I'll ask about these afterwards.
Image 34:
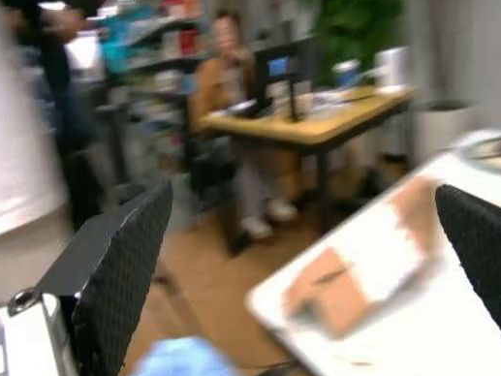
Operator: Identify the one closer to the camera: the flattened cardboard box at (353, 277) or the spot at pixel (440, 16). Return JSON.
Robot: {"answer": "flattened cardboard box at (353, 277)"}
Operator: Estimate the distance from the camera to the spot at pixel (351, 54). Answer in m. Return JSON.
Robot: {"answer_m": 2.39}
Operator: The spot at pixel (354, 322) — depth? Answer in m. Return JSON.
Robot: {"answer_m": 0.38}
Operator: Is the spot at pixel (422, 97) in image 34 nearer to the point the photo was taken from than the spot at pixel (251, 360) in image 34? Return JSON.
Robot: {"answer": false}
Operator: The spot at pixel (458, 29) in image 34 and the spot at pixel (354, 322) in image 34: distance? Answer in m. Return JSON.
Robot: {"answer_m": 2.50}
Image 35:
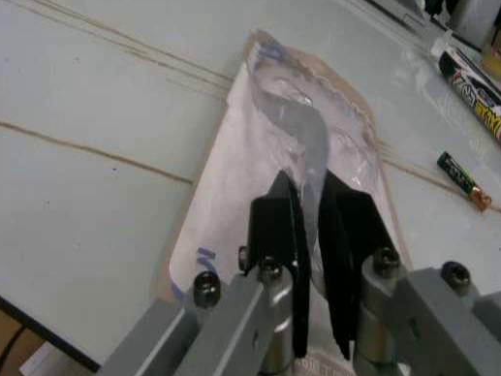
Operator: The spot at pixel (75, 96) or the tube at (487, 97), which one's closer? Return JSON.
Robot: {"answer": "spot at pixel (75, 96)"}
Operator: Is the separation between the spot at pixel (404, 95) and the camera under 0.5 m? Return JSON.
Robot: {"answer": true}
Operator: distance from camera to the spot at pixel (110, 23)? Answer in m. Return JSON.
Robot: {"answer_m": 0.19}
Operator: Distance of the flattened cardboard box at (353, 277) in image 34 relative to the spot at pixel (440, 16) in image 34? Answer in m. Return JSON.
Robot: {"answer_m": 2.27}
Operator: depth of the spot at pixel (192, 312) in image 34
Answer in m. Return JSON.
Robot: {"answer_m": 1.80}
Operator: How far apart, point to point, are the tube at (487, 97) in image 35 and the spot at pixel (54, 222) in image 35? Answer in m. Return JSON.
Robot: {"answer_m": 0.42}
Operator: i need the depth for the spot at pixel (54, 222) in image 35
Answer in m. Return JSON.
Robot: {"answer_m": 0.11}
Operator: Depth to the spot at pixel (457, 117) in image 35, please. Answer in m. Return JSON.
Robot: {"answer_m": 0.33}
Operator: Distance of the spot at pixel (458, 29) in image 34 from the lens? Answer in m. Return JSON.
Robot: {"answer_m": 2.19}
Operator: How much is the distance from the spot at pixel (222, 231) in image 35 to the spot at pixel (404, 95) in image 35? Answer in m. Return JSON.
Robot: {"answer_m": 0.26}
